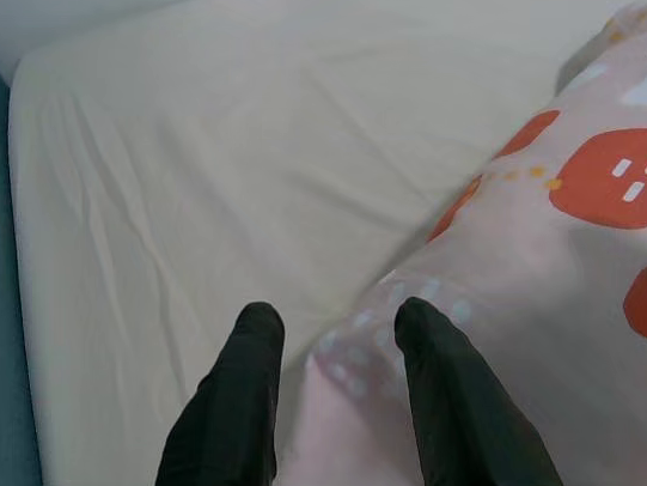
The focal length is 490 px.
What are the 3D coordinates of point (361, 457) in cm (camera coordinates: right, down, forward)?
(2.4, 13.6, 31.1)

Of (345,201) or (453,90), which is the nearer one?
(345,201)

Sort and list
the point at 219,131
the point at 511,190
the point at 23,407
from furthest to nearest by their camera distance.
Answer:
the point at 219,131
the point at 23,407
the point at 511,190

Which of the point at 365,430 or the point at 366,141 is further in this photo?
the point at 366,141

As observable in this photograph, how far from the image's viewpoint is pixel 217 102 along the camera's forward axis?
1.926 ft

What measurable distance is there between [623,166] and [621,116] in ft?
0.177

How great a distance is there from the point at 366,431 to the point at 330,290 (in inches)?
5.38

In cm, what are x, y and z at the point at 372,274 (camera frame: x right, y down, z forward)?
(4.2, 2.8, 43.0)

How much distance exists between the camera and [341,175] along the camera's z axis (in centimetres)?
50.1

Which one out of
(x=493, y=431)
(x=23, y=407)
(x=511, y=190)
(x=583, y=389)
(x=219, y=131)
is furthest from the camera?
(x=219, y=131)

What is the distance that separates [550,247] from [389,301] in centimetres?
9.2

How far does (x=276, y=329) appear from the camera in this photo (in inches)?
3.88

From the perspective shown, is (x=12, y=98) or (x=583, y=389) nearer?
(x=583, y=389)

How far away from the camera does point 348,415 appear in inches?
12.49

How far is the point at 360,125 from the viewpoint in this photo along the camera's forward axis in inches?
21.43

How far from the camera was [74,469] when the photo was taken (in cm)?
34.6

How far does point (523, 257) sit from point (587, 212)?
4.5cm

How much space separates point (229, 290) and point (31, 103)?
39.9 cm

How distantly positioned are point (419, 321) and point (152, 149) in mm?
510

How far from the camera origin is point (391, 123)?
54.2 cm

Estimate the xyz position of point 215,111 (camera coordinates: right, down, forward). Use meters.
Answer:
(-0.126, -0.153, 0.577)

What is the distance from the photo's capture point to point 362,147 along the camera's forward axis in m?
0.523

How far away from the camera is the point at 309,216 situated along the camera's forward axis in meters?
0.473
